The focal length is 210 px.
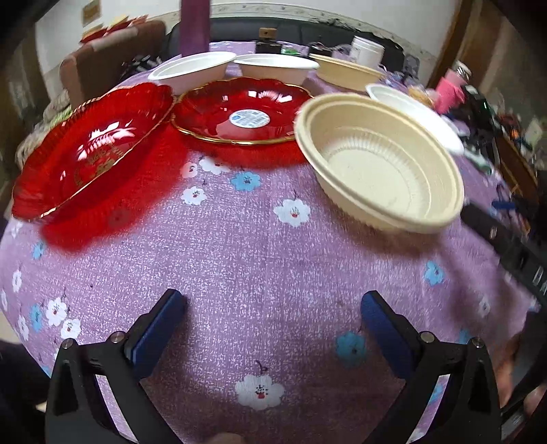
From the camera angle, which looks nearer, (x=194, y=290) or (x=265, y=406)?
(x=265, y=406)

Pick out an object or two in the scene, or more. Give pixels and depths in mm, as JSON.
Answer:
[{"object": "large white bowl", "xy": [414, 113], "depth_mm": 233}, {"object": "cream bowl", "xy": [379, 161], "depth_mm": 177}]

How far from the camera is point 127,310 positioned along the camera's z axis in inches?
3.74

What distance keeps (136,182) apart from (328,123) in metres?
0.172

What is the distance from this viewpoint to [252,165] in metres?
0.169

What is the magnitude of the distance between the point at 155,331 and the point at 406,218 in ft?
0.445

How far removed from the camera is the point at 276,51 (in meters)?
0.308

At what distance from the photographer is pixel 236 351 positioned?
0.312 feet

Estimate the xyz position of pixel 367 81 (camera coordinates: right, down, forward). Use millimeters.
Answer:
(161, -255, 266)

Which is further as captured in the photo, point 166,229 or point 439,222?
point 166,229

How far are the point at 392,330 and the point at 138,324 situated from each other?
10.8 centimetres

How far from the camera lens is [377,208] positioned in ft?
0.341

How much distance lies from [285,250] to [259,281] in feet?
0.087

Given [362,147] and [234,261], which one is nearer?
[234,261]

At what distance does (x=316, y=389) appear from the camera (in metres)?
0.087

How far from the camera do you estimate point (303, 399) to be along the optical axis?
0.275 feet

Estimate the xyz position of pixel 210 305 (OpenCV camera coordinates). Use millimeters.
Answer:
(-35, 42, 108)

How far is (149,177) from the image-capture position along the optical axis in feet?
0.500
